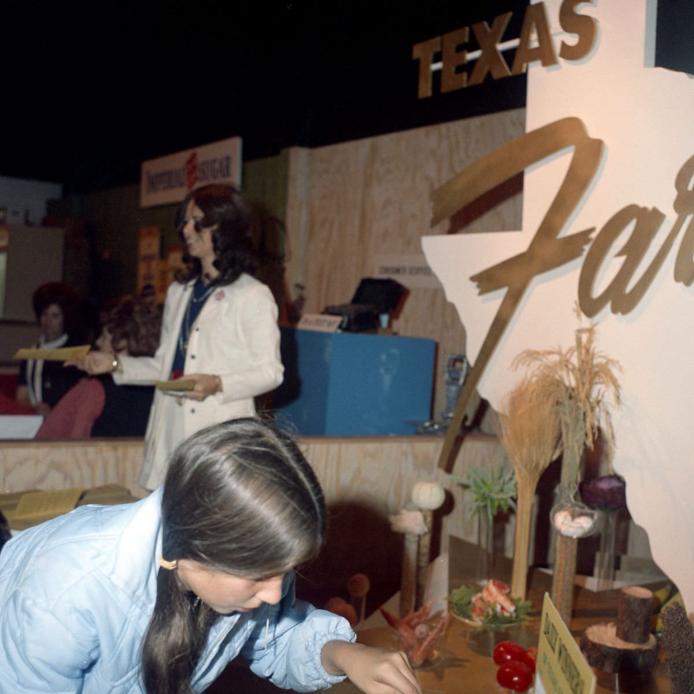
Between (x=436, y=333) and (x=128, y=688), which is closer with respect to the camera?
(x=128, y=688)

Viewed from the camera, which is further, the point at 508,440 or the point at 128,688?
the point at 508,440

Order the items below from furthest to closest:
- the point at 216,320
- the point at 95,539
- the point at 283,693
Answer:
1. the point at 216,320
2. the point at 283,693
3. the point at 95,539

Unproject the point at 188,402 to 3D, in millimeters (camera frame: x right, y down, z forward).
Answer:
(-511, 180, 2641)

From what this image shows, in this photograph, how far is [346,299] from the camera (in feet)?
15.3

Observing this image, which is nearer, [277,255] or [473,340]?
[473,340]

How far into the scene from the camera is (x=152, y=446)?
8.69 feet

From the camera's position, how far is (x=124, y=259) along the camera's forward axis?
7812mm

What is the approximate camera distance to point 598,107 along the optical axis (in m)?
2.52

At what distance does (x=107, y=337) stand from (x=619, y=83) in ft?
7.05

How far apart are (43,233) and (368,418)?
558cm

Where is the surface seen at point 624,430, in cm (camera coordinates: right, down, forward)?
(82, 25, 243)

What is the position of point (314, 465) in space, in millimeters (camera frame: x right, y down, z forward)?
(-111, 410, 2822)

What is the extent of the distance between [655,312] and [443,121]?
1916 millimetres

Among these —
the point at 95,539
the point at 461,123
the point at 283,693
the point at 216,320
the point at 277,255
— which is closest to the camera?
the point at 95,539

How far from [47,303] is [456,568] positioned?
2827 millimetres

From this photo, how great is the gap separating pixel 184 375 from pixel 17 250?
5817mm

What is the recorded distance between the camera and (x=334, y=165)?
15.6 feet

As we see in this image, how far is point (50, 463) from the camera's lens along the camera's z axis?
248 cm

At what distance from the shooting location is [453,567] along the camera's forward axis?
2.61 m

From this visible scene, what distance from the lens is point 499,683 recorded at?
1.62 metres

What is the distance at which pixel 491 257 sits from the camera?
280 cm

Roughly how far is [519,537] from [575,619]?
284 mm
